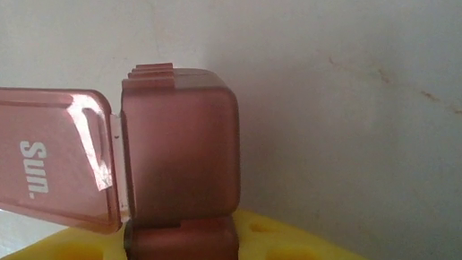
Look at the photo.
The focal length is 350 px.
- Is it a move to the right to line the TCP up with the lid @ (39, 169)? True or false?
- False.
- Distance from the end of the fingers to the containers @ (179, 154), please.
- From the fingertips, the distance to the containers @ (179, 154) comes to 3.7 centimetres.
